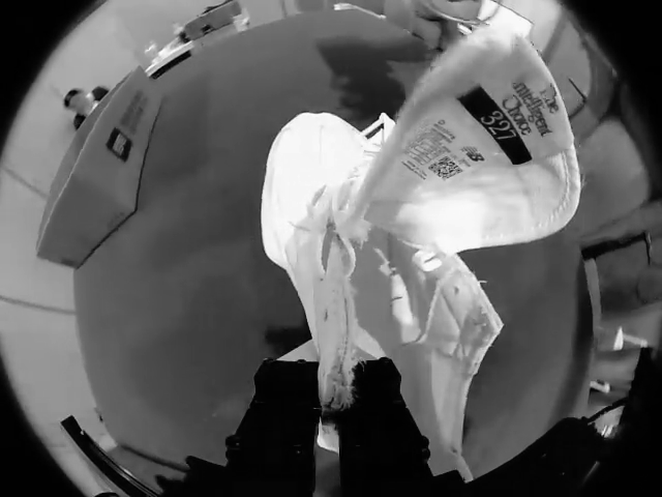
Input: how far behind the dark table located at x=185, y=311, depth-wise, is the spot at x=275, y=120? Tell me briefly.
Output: Roughly 4.8 cm farther from the camera.
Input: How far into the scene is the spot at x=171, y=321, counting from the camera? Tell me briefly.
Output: It's roughly 19.4 cm from the lens.
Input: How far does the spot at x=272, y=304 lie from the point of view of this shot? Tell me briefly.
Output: Its depth is about 19.1 cm.
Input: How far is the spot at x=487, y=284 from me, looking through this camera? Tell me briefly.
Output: Around 17.6 cm.
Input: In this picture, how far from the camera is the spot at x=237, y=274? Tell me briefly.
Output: It's roughly 20.0 cm from the lens.
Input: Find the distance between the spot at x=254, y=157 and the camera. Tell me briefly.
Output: Looks like 23.1 cm.
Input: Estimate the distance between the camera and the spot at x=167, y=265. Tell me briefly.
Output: It's 21.0 cm away.
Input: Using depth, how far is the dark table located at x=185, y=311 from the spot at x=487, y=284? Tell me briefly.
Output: Best guess: 31.8 cm.
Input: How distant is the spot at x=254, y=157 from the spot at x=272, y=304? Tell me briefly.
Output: About 16.8 cm, straight-line.
